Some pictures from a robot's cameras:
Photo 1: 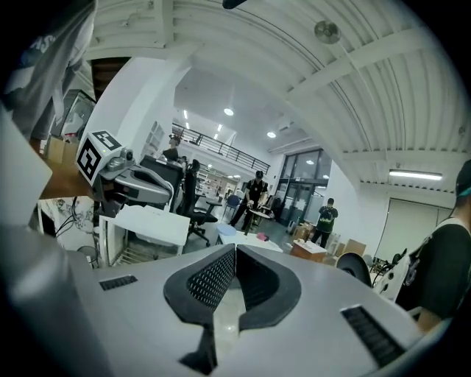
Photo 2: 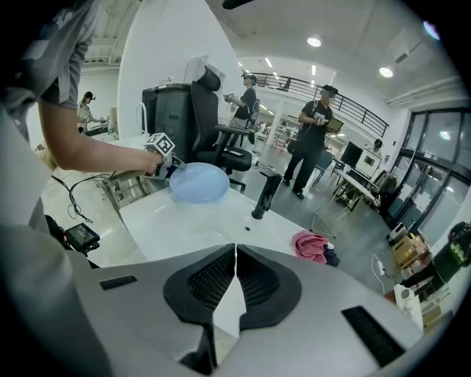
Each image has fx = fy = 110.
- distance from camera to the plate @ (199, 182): 0.5 m.
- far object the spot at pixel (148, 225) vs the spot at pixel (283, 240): The spot at pixel (283, 240).
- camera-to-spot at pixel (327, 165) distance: 2.1 m.
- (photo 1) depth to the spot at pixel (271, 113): 4.9 m.
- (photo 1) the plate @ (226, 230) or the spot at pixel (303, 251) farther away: The spot at pixel (303, 251).
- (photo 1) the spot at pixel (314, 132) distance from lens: 1.6 m.
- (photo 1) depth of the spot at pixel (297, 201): 5.5 m.
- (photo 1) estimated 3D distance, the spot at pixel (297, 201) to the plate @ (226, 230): 5.5 m.
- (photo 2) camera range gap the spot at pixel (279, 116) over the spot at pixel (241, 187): 3.3 m.
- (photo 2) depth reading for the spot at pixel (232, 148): 1.2 m.
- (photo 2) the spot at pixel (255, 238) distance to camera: 0.4 m.
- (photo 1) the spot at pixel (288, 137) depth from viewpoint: 6.2 m.
